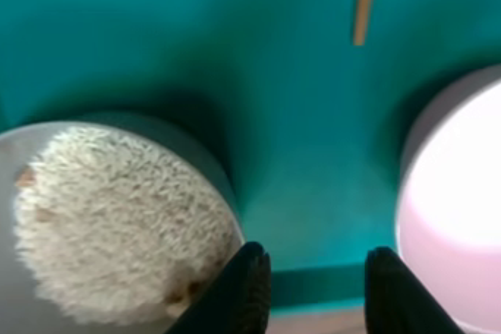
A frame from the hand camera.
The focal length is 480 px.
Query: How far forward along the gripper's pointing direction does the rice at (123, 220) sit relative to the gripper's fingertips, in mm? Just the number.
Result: 98
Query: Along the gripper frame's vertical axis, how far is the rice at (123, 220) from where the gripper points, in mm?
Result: down: 72
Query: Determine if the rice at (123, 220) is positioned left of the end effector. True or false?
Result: true
